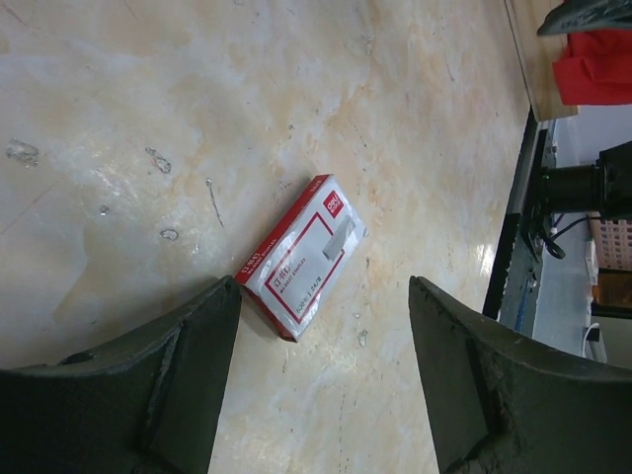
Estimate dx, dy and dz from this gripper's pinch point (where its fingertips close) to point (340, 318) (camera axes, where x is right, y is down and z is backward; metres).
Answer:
(0.009, 0.024, -0.056)

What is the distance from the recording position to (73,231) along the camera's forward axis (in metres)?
0.112

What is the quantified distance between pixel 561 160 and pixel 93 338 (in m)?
0.757

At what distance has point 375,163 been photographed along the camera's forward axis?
23.4cm

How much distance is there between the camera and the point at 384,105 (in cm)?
24.2

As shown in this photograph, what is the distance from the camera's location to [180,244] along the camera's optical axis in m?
0.137

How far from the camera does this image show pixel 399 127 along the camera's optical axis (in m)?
0.255

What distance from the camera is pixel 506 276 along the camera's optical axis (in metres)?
0.424

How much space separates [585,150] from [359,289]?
2.661 ft

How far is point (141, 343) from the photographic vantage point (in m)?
0.085

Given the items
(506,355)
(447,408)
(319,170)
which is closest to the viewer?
(506,355)

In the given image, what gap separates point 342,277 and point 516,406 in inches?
5.67

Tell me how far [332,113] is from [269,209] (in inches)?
2.72

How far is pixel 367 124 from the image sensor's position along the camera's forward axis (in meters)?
0.228

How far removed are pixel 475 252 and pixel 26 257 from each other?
1.112 feet

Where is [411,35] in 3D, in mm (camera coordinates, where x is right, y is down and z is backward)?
(64, -143, -270)

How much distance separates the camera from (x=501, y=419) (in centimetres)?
7.1

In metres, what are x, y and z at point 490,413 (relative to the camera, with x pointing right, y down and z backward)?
(0.034, 0.035, -0.076)

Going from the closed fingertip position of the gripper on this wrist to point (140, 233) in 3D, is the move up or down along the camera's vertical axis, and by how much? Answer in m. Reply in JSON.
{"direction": "up", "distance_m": 0.020}

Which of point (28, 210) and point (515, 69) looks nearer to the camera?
point (28, 210)

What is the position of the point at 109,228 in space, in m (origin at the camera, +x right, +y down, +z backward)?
(-0.066, -0.003, -0.119)

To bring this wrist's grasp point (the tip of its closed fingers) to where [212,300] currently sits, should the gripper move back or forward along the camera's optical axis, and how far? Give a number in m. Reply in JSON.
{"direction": "back", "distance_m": 0.030}

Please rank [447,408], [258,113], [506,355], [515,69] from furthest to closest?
[515,69]
[258,113]
[447,408]
[506,355]

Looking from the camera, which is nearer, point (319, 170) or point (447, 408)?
point (447, 408)

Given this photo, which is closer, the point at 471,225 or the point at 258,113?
the point at 258,113

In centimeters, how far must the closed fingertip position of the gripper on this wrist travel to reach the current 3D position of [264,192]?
5.0

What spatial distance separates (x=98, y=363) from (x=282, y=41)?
15.7cm
